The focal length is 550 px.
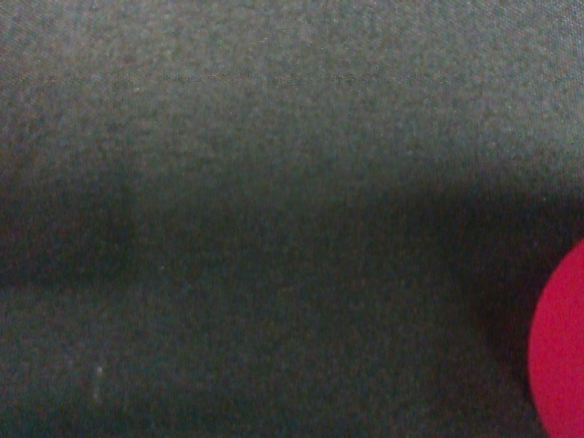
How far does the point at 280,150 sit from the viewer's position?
111mm

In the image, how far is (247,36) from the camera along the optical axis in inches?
4.35

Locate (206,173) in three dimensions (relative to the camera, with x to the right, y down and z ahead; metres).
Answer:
(-0.017, -0.009, 0.111)

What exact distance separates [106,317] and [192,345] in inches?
0.71

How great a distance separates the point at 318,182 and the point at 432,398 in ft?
0.159

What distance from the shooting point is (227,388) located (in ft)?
0.363

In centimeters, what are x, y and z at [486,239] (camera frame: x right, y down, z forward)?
(3.8, 0.4, 11.0)

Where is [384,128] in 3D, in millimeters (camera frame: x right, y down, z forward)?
(18, -18, 110)

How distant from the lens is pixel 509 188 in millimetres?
110

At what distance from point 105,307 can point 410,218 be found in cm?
6.3

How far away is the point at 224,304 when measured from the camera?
0.363 ft

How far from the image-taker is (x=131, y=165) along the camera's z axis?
0.111 metres

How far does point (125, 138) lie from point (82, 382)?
49 mm

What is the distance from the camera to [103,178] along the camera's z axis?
11.1 centimetres

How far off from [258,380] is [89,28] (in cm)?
7.7

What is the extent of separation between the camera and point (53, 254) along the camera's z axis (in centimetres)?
11.1

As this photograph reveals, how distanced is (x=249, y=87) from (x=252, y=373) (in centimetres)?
5.7

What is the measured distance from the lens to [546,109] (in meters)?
0.110
